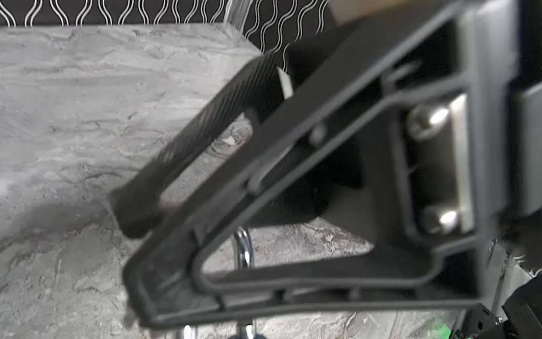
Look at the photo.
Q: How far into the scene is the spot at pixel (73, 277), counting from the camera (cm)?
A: The camera is 29.7 centimeters from the spot at pixel (73, 277).
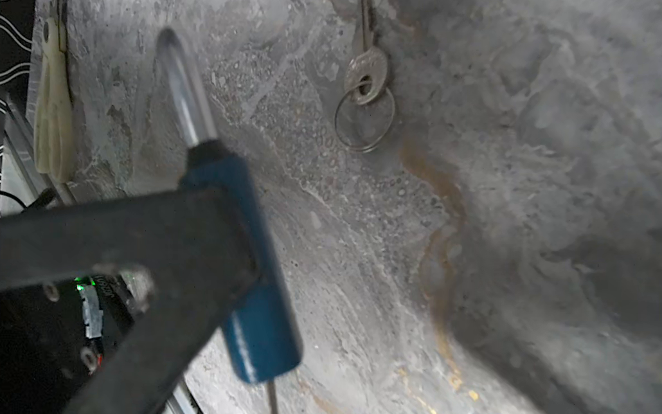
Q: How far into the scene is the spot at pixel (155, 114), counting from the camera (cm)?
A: The camera is 24.8 centimeters from the spot at pixel (155, 114).
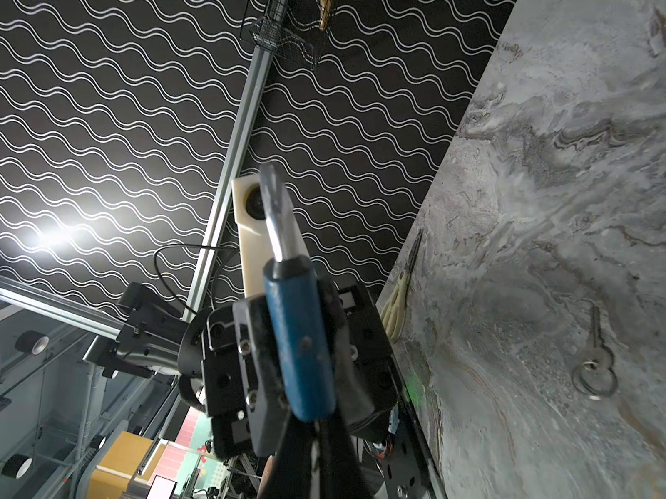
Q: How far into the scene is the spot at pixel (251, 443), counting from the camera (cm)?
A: The camera is 13.3 centimeters from the spot at pixel (251, 443).
